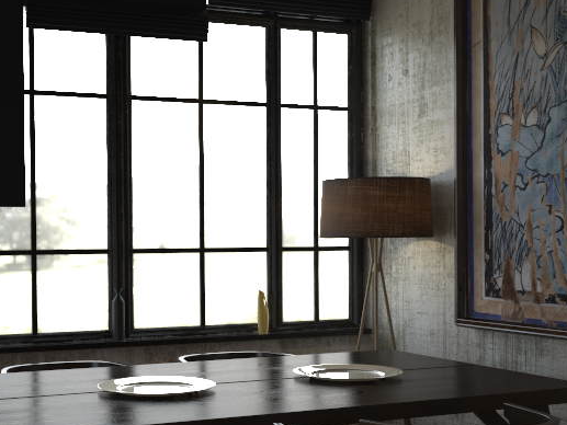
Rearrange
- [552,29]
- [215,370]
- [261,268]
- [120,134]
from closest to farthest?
[215,370] → [552,29] → [120,134] → [261,268]

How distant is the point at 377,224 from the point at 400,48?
4.99 ft

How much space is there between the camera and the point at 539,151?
573 cm

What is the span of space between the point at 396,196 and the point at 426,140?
0.73m

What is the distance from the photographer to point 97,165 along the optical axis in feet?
21.0

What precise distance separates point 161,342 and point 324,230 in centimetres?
131

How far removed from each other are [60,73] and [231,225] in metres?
1.58

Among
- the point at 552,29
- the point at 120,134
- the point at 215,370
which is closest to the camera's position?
the point at 215,370

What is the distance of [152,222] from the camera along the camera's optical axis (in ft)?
21.6

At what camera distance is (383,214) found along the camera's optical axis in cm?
620

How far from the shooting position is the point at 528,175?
19.0 feet

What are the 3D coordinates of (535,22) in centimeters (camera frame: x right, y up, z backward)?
(143, 108, -577)

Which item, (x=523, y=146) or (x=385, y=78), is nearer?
(x=523, y=146)

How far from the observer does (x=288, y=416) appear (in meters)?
3.73

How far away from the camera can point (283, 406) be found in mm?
3849

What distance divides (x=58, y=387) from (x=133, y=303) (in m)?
2.18

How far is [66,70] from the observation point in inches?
249

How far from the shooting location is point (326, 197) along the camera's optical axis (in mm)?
6431

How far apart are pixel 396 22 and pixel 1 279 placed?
3.31 m

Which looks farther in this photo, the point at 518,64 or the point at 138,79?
the point at 138,79

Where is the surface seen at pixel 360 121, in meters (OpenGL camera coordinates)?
(0.56, 0.68, -7.34)

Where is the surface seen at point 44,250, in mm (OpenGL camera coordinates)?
(-1554, -244, -6218)

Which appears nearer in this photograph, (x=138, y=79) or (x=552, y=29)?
(x=552, y=29)
